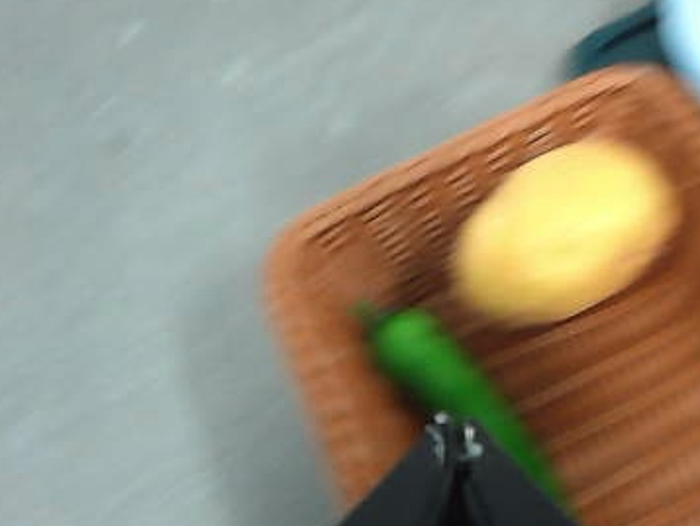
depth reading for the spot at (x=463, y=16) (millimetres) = 505
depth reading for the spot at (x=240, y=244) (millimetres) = 469
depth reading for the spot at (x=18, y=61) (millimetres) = 590
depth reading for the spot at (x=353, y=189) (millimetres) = 389
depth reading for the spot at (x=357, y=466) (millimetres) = 327
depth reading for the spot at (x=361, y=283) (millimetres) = 401
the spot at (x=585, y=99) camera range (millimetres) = 376
